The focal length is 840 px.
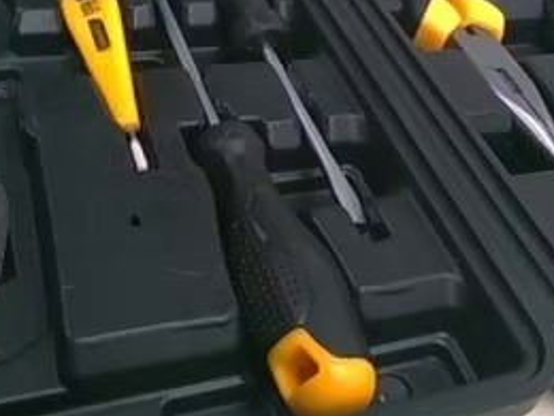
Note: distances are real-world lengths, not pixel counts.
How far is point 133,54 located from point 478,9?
0.398 ft

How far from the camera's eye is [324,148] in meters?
0.236

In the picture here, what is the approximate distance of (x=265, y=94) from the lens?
0.797 ft

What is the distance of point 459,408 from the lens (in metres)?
0.182

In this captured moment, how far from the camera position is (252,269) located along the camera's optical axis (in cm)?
19.8

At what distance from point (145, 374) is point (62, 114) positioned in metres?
0.076

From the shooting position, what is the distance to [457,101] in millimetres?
251

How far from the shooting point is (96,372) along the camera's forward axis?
0.590ft

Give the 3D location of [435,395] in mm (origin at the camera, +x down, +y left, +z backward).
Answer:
(39, -33, -184)

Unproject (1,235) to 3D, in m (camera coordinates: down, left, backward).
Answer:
(0.003, 0.035, -0.105)

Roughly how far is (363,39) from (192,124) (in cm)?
6.7

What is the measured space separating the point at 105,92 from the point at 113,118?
0.033ft

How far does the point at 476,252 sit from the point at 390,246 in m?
0.021

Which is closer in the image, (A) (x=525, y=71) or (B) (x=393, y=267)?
(B) (x=393, y=267)

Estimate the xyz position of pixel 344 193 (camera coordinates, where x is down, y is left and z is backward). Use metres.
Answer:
(-0.004, -0.018, -0.227)

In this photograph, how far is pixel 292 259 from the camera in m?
0.198

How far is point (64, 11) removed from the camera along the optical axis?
24.7 centimetres

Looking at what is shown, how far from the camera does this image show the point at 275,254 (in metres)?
0.198
